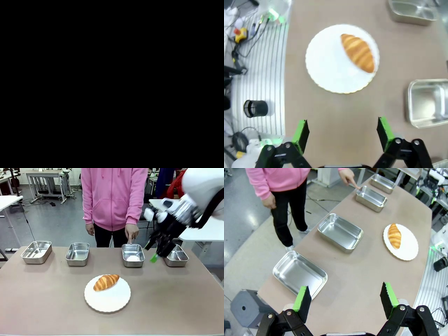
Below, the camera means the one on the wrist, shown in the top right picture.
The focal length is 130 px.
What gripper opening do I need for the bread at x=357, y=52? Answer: My estimate is 2.7 in.
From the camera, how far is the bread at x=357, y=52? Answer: Close to 13.2 in.
